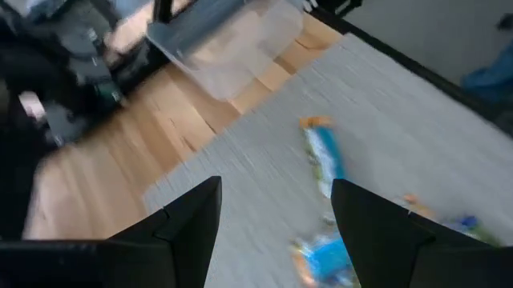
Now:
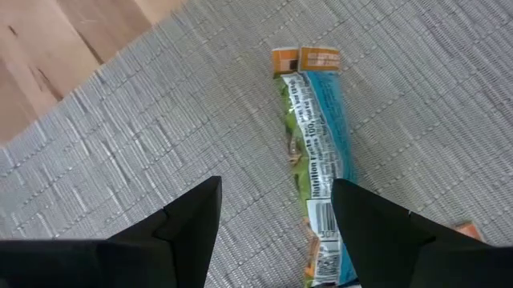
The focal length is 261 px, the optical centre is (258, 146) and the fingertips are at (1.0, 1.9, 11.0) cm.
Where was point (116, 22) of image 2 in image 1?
[223, 114]
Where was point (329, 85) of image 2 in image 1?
[328, 132]
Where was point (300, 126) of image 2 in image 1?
[316, 150]
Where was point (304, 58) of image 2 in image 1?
[315, 121]
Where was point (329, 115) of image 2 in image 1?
[330, 145]
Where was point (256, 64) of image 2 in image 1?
[292, 127]
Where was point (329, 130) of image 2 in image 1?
[330, 151]
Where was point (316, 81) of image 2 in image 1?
[321, 130]
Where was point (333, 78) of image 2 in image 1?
[330, 128]
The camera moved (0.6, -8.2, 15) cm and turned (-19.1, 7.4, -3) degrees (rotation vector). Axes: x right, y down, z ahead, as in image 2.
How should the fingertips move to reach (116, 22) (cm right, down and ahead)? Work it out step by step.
Match in image 1: (223, 114)
Lens distortion: small
With the camera's turn undone = (223, 114) rotated by (19.1, -7.4, 3) degrees = (186, 13)
Disparity in x = 186 - 116 = 70 px
Pixels from centre = 186 - 258 = -72 px
Depth = (focal length · move right - pixels from centre · move ahead) / disparity = (261 · 0.6 - (-72) · 15) / 70 = (156.6 - (-1080)) / 70 = 1236.6 / 70 = 17.7 cm
Right of the camera ≈ -9.8 cm
Down from the camera ≈ -8.6 cm
From the fingertips = (right, down, depth) - fingertips = (-9.8, -8.6, 17.7) - (1.0, 1.9, 11.0) = (-10.8, -10.5, 6.7) cm
Between the fingers? no
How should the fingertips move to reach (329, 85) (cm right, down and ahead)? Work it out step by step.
Match in image 1: (328, 132)
Lens distortion: small
With the camera's turn undone = (328, 132) rotated by (19.1, -7.4, 3) degrees = (299, 44)
Disparity in y = 44 - 85 = -41 px
Pixels from centre = 44 - 146 = -102 px
Depth = (focal length · move down - pixels from centre · move ahead) / disparity = (261 · (-8.2) - (-102) · 15) / (-41) = (-2140.2 - (-1530)) / (-41) = -610.2 / (-41) = 14.9 cm
Right of the camera = (x - centre x) · depth / focal length = (329 - 258) · 14.9 / 261 = 4.1 cm
Down from the camera = (y - centre y) · depth / focal length = (85 - 146) · 14.9 / 261 = -3.5 cm
From the fingertips = (right, down, depth) - fingertips = (4.1, -3.5, 14.9) - (1.0, 1.9, 11.0) = (3.1, -5.4, 3.9) cm
Between the fingers? no
